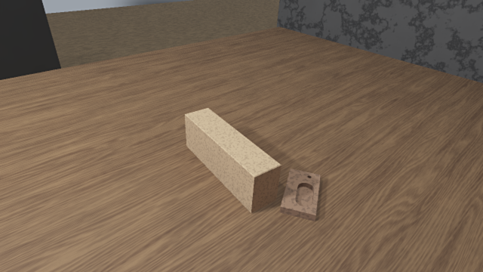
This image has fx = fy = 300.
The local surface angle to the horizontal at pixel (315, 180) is 1°.
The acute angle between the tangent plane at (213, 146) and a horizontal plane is 90°.
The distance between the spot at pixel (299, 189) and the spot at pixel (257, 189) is 7 centimeters.
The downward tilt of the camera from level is 33°.
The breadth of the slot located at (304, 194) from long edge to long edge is 2 centimeters.
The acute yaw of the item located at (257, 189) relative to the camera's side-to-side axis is 54°.
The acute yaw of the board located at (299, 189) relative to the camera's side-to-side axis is 74°.
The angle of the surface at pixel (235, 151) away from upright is 90°.
